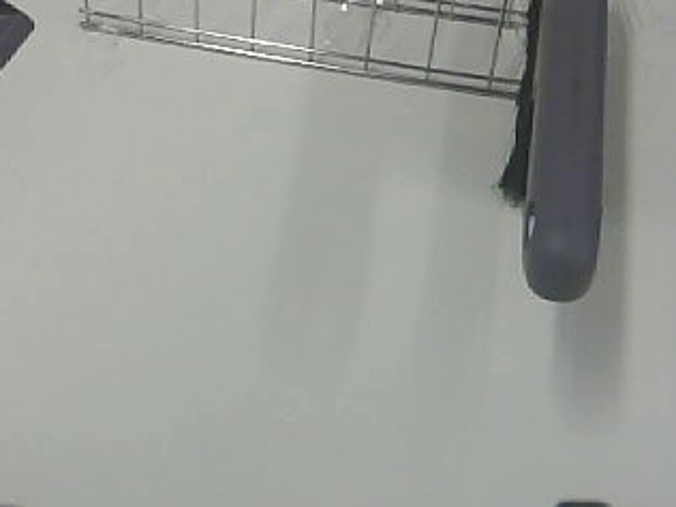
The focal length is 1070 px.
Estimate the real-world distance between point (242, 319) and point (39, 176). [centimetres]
approx. 15.2 centimetres
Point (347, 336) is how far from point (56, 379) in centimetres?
approx. 13.5 centimetres
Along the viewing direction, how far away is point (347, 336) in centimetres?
approx. 50.1 centimetres
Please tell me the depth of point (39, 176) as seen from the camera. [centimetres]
approx. 57.1 centimetres
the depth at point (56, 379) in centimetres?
approx. 47.0 centimetres
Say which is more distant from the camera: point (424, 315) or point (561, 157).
point (424, 315)
